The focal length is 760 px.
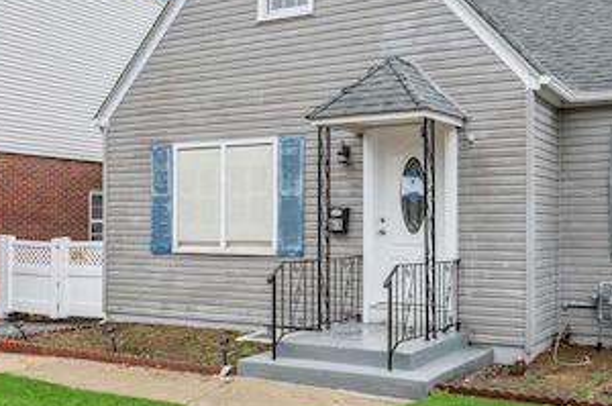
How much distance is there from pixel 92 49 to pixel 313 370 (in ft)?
43.0

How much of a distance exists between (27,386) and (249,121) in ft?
14.8

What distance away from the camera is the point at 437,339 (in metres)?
8.37

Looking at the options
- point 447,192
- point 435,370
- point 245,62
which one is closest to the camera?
point 435,370

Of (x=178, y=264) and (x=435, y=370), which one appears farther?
(x=178, y=264)

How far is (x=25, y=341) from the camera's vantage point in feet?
33.5

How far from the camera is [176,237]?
11388 millimetres

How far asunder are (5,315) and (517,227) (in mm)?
9355

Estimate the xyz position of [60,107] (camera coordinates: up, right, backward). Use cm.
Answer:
(223, -567, -1767)

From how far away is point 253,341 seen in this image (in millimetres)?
9930

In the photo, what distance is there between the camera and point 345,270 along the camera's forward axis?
9902 millimetres

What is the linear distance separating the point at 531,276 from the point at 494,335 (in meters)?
0.81

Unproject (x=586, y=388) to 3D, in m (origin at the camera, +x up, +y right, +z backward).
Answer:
(-1.76, 2.68, -7.35)

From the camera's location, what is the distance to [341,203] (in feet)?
32.5

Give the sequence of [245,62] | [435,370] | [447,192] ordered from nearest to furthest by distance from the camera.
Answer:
[435,370]
[447,192]
[245,62]

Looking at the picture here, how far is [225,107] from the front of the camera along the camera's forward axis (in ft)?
35.9

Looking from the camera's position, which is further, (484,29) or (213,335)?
(213,335)

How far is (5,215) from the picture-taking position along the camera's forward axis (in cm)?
1640

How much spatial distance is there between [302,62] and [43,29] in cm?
939

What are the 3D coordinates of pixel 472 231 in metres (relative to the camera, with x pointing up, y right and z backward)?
(-0.33, 1.96, -8.98)

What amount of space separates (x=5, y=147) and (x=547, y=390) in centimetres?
1293

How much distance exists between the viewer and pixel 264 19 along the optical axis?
414 inches

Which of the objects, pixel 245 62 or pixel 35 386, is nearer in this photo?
pixel 35 386
